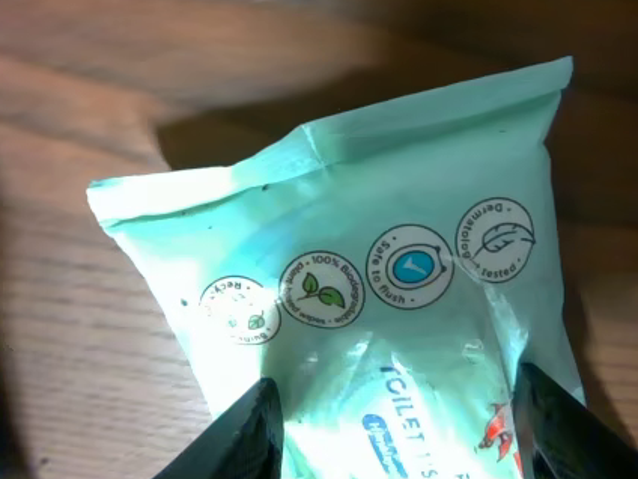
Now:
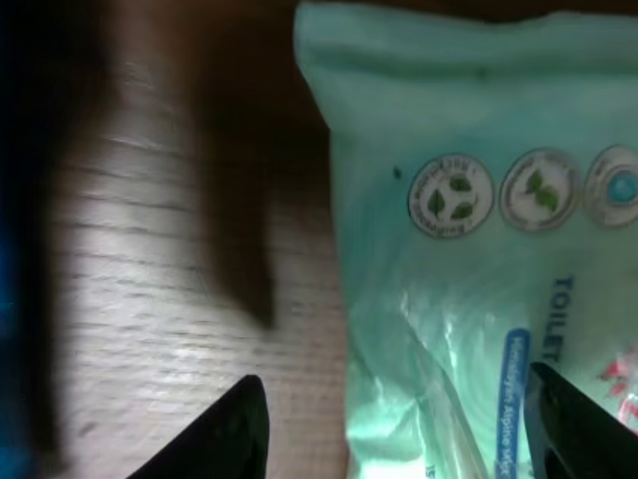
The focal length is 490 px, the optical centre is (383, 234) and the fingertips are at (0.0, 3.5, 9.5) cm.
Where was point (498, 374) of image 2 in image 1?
[375, 457]
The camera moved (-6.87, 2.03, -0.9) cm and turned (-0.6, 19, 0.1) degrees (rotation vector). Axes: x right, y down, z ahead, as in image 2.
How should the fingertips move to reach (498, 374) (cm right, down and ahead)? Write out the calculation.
In image 1: (375, 457)
Lens distortion: small
Corrected for the turn = (375, 457) rotated by (0.6, -19, -0.1) degrees = (206, 465)
Shift in x = 206 − 498 = -292 px
Pixels from centre = 206 − 383 = -177 px
Depth = (focal length × move right − pixels from centre × move ahead) ÷ shift = (490 × (-6.87) − (-177) × (-0.9)) ÷ (-292) = (-3366.3 − 159.3) ÷ (-292) = -3525.6 ÷ (-292) = 12.1 cm
Right of the camera = (x − centre x) × depth ÷ focal length = (498 − 383) × 12.1 ÷ 490 = 2.8 cm
Down from the camera = (y − centre y) × depth ÷ focal length = (374 − 234) × 12.1 ÷ 490 = 3.5 cm
Offset = (right, down, depth) − fingertips = (2.8, 3.5, 12.1) − (0.0, 3.5, 9.5) = (2.8, 0.0, 2.6) cm
Between the fingers? no
